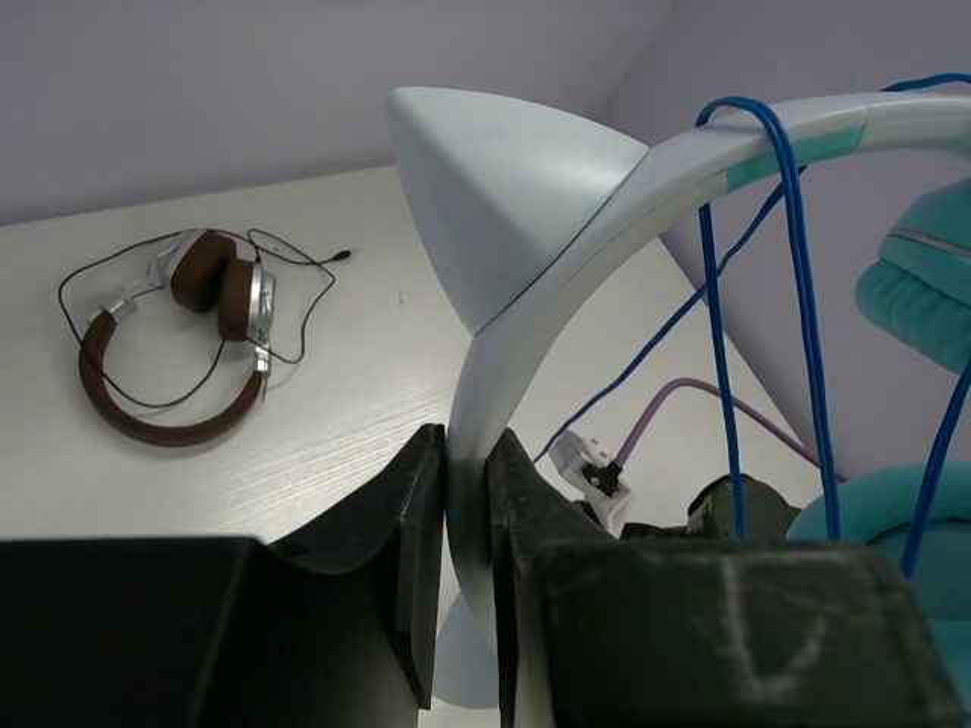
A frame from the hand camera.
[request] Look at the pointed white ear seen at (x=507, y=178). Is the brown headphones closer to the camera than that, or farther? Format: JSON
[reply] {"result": "farther"}
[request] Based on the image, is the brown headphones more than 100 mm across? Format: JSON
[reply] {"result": true}
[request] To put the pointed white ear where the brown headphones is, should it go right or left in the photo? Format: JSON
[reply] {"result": "left"}
